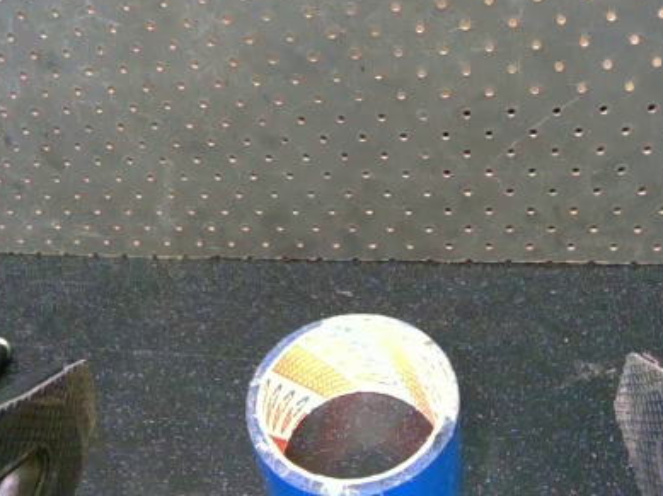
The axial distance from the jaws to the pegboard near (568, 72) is 23.1 centimetres.
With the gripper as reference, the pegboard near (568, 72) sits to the right.
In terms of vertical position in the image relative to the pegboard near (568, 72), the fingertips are further down.
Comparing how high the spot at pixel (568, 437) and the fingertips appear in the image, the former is lower.
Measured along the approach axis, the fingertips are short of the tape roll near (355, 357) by 13.0 centimetres.
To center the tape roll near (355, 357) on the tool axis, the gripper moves 0.4 centimetres left and 12.6 centimetres down.
